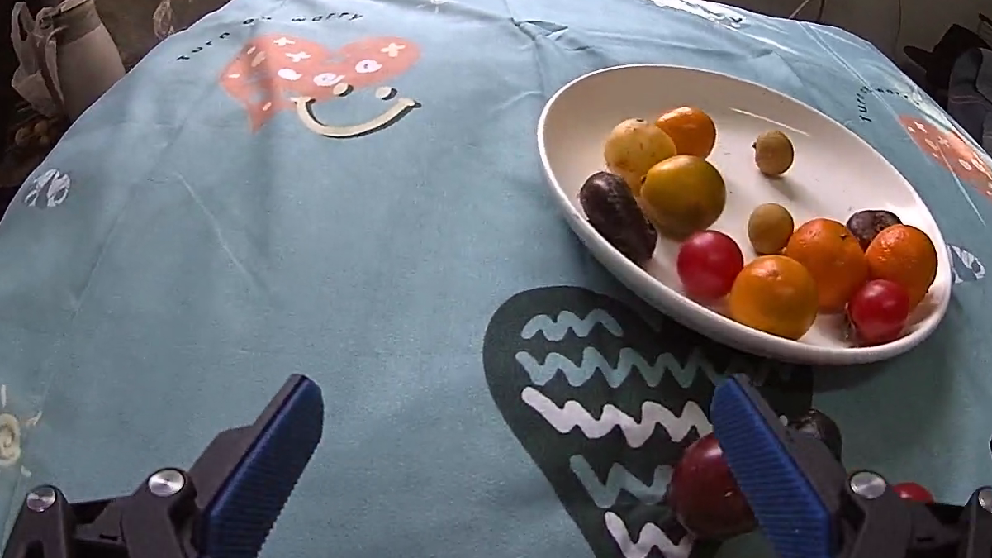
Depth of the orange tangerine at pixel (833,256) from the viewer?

198 mm

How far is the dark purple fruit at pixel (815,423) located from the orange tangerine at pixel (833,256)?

90 mm

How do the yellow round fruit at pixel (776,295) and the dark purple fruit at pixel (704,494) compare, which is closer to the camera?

The dark purple fruit

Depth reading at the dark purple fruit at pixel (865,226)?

239 mm

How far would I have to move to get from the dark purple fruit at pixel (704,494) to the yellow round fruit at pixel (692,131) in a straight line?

202 mm

